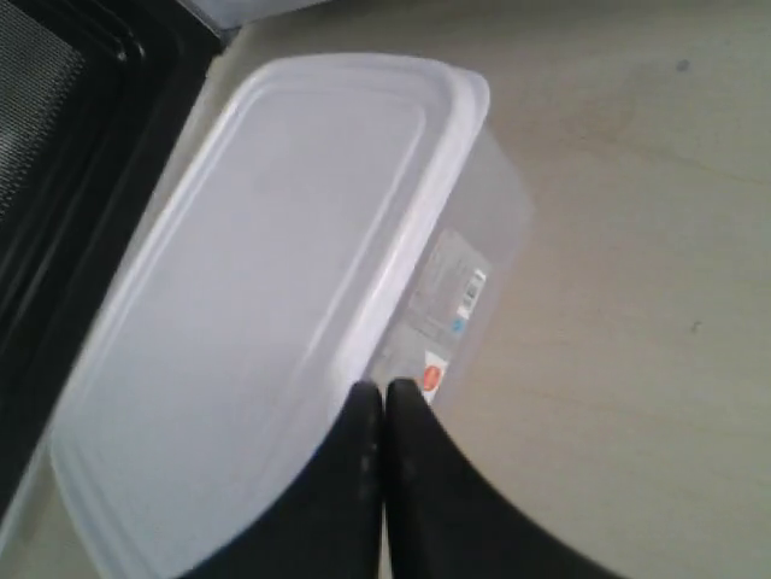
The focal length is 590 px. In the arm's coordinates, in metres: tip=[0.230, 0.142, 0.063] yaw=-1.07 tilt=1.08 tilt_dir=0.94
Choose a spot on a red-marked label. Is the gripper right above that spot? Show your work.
Red-marked label: pixel (431, 375)
Spot straight below the gripper: (549, 495)
Offset right in the image ≈ -0.025 m
Offset up in the image ≈ 0.035 m
Image right, in the arm's axes = (cos(yaw), sin(yaw)) = (cos(-1.07), sin(-1.07)) = (0.480, -0.877)
Image up, in the arm's axes = (-sin(yaw), cos(yaw)) = (0.877, 0.480)
Move = offset right · image right + offset up · image up = -0.025 · (0.480, -0.877) + 0.035 · (0.877, 0.480) = (0.019, 0.039) m
Target = tip + move = (0.230, 0.142) + (0.019, 0.039) = (0.249, 0.181) m
Length of the move = √(0.019² + 0.039²) = 0.043 m
Lined up (within 0.02 m)? 0.043 ≥ 0.02, so no
